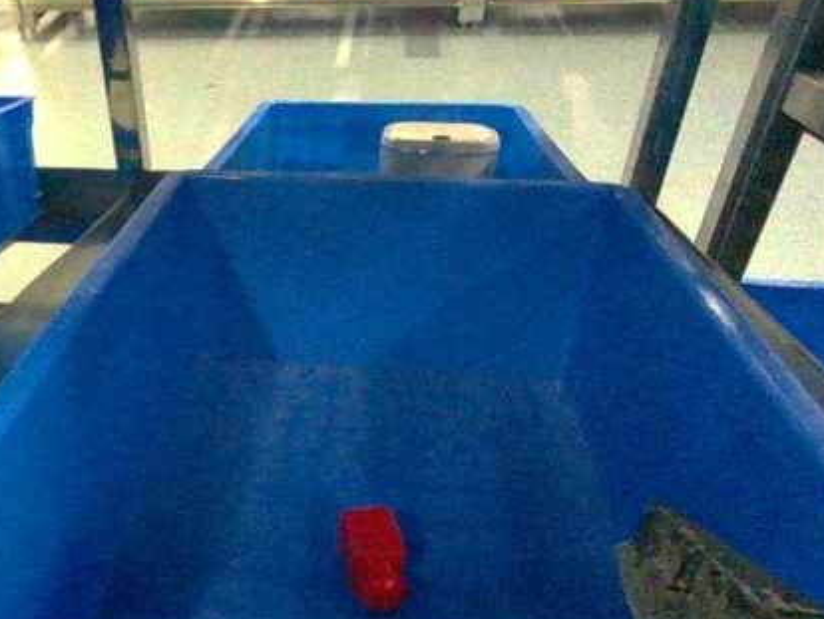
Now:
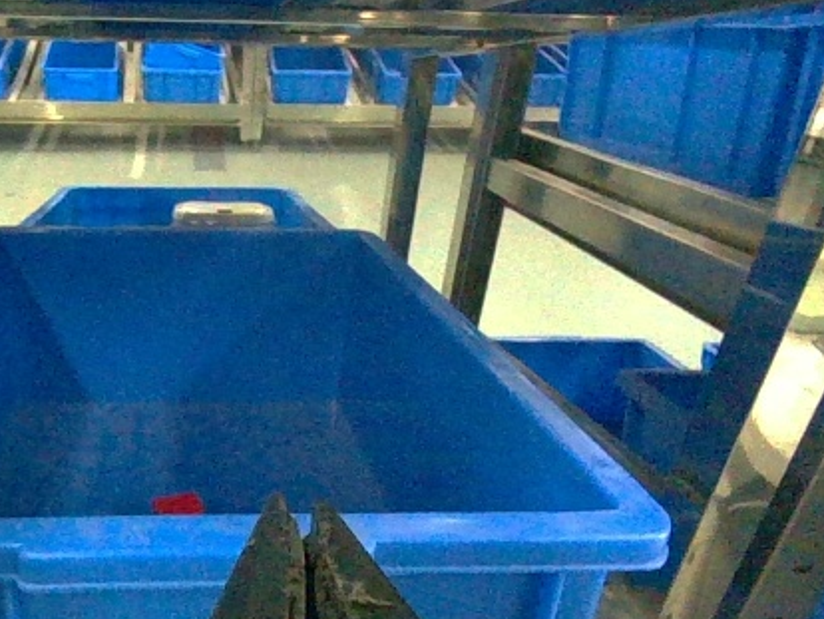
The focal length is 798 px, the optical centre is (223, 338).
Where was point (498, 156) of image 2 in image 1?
[804, 70]
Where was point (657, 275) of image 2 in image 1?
out of view
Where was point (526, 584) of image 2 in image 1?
out of view
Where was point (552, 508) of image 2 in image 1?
out of view
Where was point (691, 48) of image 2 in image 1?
out of view
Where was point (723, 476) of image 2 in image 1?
out of view
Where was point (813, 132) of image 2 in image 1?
out of view
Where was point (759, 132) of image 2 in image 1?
out of view
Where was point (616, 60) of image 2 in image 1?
out of view
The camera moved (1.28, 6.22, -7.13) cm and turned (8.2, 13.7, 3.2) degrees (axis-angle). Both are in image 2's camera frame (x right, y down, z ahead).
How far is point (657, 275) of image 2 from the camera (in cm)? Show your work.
Same point in image 1: out of view, so can't triangulate
Depth ≈ 70.0 cm
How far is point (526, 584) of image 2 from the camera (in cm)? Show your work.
Same point in image 1: out of view, so can't triangulate
Depth ≈ 29.2 cm
